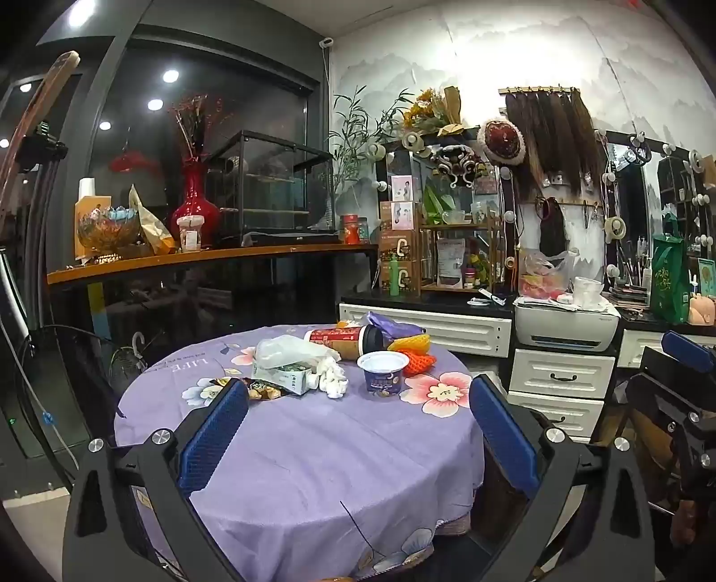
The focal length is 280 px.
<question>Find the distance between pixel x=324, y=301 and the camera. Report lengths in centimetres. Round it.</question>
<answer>About 185 cm.</answer>
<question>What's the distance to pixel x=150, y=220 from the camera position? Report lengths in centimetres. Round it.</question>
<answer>Looks like 65 cm.</answer>
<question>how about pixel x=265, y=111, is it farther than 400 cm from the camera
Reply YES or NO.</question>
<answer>NO.</answer>
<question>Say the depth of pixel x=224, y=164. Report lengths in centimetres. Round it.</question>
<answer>The camera is 109 cm from pixel x=224, y=164.</answer>
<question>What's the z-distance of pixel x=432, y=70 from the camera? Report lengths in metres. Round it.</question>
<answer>Depth: 1.19 m.</answer>
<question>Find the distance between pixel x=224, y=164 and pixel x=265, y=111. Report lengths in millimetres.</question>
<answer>About 682 mm.</answer>
